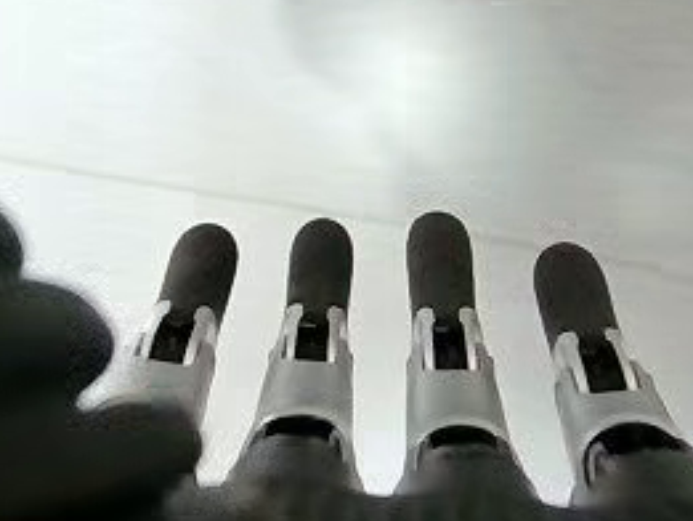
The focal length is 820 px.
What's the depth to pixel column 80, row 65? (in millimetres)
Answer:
504 mm
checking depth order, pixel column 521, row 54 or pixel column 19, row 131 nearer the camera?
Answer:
pixel column 521, row 54
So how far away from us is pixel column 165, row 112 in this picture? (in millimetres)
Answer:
500 mm
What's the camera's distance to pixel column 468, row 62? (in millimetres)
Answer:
454 mm
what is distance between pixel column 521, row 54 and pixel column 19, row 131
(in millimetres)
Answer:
312 mm
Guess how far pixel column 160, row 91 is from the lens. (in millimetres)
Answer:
498 mm
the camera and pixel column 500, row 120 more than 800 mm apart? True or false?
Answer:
false
